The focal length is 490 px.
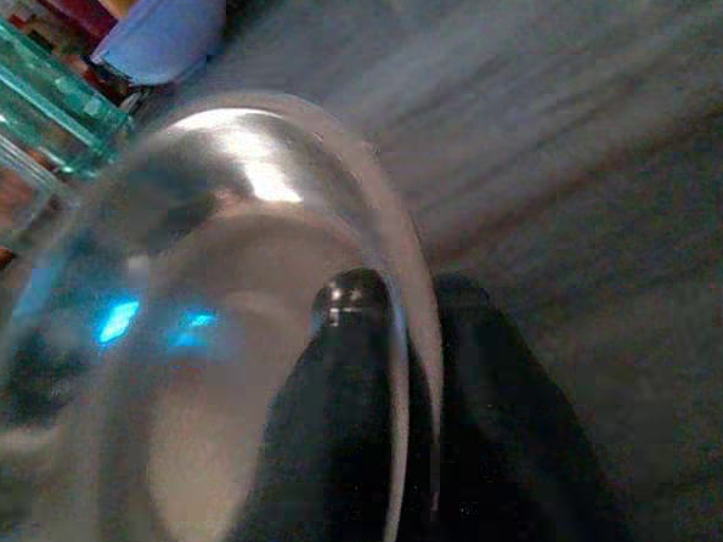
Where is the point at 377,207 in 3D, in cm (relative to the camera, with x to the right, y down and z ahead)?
(0.3, -1.1, 8.6)

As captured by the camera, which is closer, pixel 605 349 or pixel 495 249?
pixel 605 349

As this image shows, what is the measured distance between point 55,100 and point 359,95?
0.319 m

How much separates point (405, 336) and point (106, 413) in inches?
4.83

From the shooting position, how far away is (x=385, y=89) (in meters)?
0.170

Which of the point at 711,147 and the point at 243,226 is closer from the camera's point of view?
the point at 711,147

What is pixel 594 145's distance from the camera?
0.107 meters

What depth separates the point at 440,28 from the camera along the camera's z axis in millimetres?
173

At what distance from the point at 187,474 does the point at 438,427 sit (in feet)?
0.320

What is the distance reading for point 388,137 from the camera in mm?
150

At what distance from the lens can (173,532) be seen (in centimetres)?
12.8

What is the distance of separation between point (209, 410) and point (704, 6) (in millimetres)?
156

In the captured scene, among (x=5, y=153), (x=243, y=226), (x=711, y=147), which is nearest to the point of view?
(x=711, y=147)

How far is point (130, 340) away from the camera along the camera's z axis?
6.29 inches

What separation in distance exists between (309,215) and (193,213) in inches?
1.61

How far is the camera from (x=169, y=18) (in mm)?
381

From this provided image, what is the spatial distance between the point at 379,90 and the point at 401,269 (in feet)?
0.374

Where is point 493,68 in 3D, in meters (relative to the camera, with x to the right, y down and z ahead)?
(0.039, -0.059, 0.141)

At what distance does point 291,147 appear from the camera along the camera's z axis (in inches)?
4.74

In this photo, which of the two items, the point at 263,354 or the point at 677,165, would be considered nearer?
the point at 677,165

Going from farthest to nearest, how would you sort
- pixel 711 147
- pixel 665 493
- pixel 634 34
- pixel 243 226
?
pixel 243 226 → pixel 634 34 → pixel 711 147 → pixel 665 493

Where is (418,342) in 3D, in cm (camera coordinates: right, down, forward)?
(0.8, 1.0, 7.0)

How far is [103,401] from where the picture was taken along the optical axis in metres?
0.154
